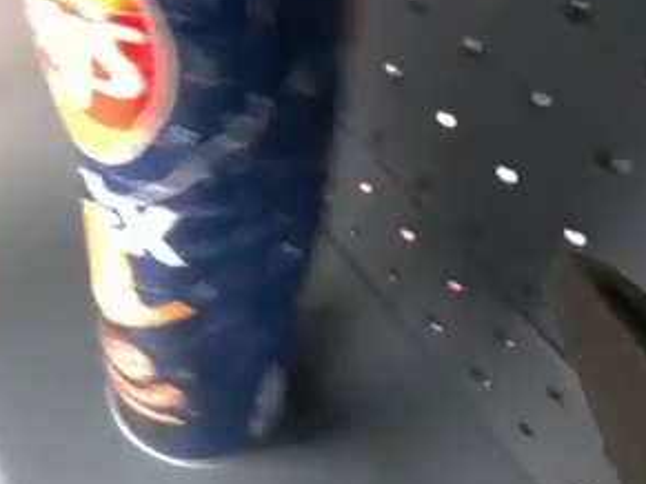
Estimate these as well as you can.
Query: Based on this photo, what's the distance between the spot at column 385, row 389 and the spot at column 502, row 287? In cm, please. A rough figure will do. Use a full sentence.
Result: The real-world distance between the spot at column 385, row 389 and the spot at column 502, row 287 is approximately 7 cm.
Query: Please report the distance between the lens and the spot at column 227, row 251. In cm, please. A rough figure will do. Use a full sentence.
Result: Relative to the camera, the spot at column 227, row 251 sits at a depth of 16 cm.
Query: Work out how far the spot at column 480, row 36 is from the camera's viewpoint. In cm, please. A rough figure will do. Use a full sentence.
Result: The spot at column 480, row 36 has a depth from the camera of 22 cm.
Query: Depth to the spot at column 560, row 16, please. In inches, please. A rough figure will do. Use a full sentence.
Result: The distance between the lens and the spot at column 560, row 16 is 8 in.
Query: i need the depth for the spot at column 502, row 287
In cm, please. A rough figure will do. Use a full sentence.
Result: From the viewpoint of this photo, the spot at column 502, row 287 is 25 cm away.
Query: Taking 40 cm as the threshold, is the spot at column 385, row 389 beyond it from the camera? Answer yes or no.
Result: no
